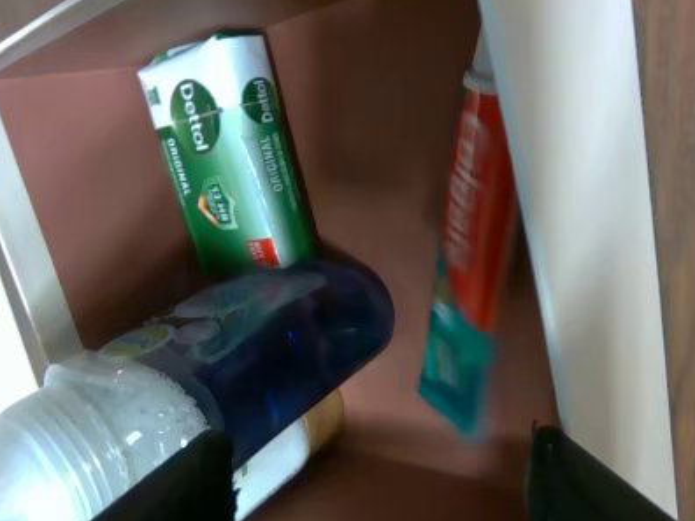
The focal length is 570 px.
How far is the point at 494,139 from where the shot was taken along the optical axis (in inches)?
5.89

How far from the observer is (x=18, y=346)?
19.49 inches

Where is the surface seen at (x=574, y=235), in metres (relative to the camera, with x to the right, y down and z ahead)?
(0.040, -0.004, 0.099)

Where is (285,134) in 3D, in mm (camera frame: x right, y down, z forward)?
(-23, -48, 215)

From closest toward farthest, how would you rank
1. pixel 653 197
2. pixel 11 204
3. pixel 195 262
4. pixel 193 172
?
pixel 653 197 < pixel 11 204 < pixel 193 172 < pixel 195 262

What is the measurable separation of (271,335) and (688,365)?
12.6 centimetres

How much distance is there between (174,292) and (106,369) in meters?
0.079

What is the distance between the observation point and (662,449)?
16.3 cm

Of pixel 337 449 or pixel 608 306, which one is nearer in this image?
pixel 608 306

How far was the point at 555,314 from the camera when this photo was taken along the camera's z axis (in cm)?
8.9

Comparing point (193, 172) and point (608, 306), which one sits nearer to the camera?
point (608, 306)

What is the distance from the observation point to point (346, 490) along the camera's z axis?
23.8 centimetres

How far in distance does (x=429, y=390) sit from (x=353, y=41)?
0.126 metres

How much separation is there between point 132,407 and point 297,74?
0.127m

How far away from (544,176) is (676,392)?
0.116 metres

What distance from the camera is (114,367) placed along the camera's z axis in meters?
0.166

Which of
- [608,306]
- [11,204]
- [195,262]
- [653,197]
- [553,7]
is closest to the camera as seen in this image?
[553,7]

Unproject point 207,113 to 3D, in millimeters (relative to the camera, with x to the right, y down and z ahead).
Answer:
(-50, -53, 206)

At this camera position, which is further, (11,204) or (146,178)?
(146,178)

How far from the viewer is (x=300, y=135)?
218 millimetres

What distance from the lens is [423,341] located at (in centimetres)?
21.7

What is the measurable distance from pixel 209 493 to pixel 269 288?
12.0cm

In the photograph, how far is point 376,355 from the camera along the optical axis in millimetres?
221
